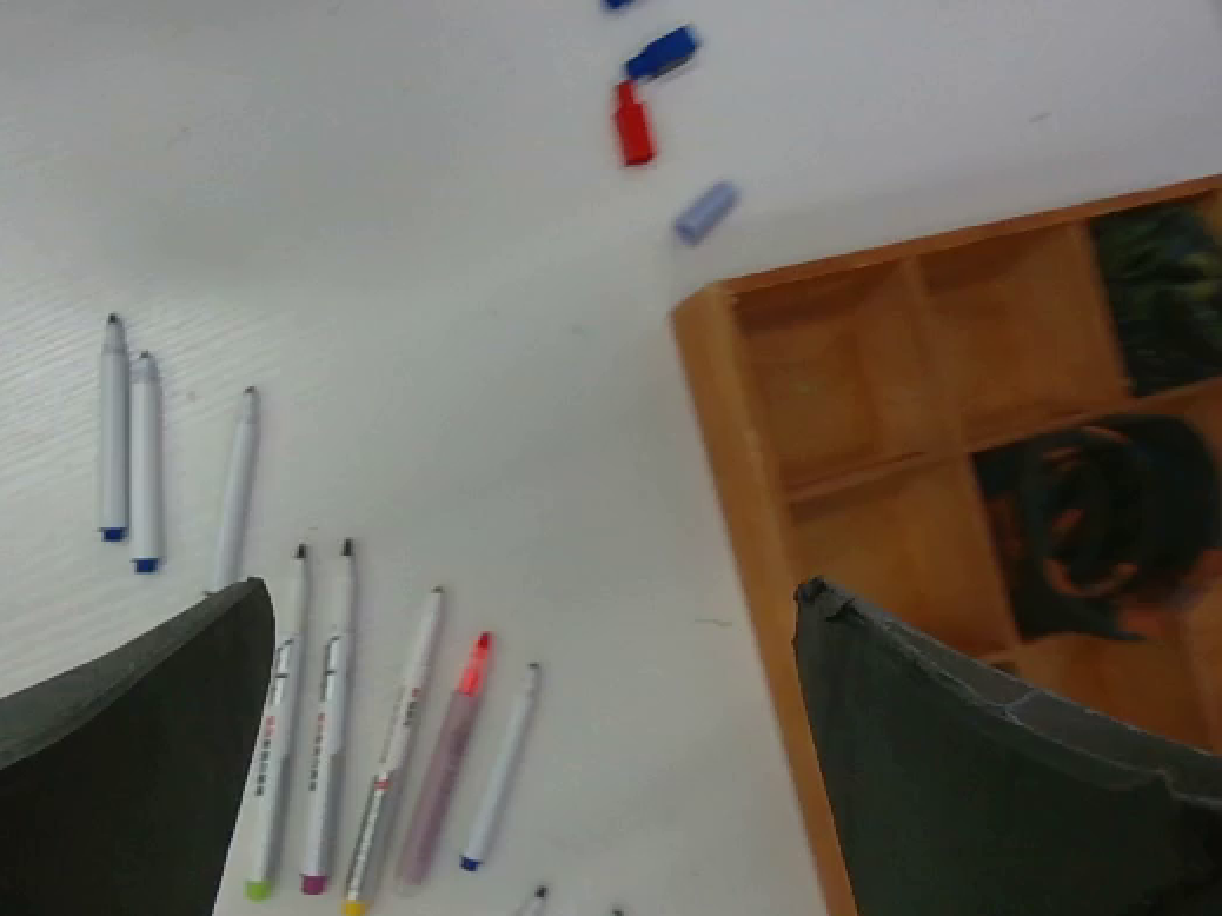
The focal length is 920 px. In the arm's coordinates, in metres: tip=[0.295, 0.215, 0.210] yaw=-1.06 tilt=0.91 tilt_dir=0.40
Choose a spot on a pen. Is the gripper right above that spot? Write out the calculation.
Pen: at (363, 879)
Spot straight below the gripper: (456, 542)
Offset right in the image: about -0.035 m
Offset up in the image: about -0.128 m
Image right, in the arm's axes = (cos(yaw), sin(yaw)) = (cos(-1.06), sin(-1.06)) = (0.489, -0.872)
Image up, in the arm's axes = (-sin(yaw), cos(yaw)) = (0.872, 0.489)
Move = offset right * image right + offset up * image up = -0.035 * (0.489, -0.872) + (-0.128) * (0.872, 0.489) = (-0.129, -0.032) m
New position = tip + move = (0.295, 0.215) + (-0.129, -0.032) = (0.166, 0.183) m
Length of the move = sqrt((-0.129)^2 + (-0.032)^2) = 0.133 m
Lined up (within 0.02 m)? 0.133 >= 0.02, so no
